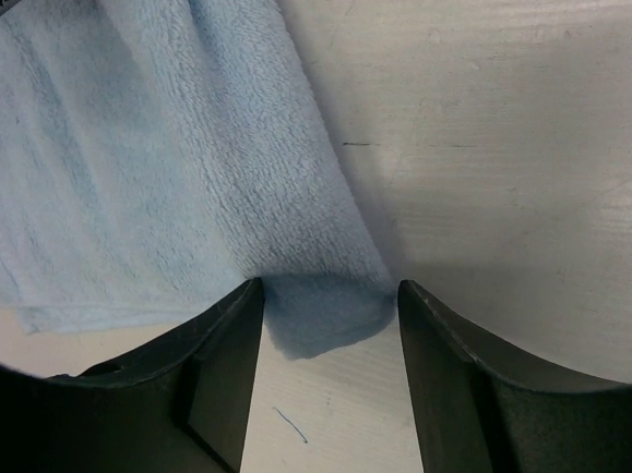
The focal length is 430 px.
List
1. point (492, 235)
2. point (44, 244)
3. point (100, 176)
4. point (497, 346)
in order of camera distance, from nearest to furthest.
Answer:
point (497, 346), point (492, 235), point (100, 176), point (44, 244)

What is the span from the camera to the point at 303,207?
142 mm

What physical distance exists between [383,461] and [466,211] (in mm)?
124

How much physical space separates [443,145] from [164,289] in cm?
14.4

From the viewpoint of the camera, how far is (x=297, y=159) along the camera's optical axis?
0.139m

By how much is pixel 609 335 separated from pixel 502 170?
0.060 meters

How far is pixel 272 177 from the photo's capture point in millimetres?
142

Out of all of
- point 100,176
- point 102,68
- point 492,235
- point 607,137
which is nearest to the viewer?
point 607,137

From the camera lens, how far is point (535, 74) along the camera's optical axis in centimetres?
11.2

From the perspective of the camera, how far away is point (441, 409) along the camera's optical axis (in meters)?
0.091

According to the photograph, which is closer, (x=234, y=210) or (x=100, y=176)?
(x=234, y=210)

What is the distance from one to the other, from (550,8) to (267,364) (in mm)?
177

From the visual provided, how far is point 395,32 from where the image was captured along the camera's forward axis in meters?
0.127

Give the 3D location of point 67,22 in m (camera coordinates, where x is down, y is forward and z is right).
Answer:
(-0.084, 0.171, -0.098)

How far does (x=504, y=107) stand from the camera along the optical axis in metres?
0.119

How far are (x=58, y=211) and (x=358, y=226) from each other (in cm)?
16.6

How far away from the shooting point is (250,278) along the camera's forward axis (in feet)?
0.516

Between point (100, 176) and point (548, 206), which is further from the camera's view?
point (100, 176)

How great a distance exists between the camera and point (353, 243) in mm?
144

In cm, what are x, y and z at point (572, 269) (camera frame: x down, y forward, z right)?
(1.0, 12.4, 7.7)

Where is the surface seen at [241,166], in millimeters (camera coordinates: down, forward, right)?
(-23, 144, -24)

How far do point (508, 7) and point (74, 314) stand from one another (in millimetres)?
274
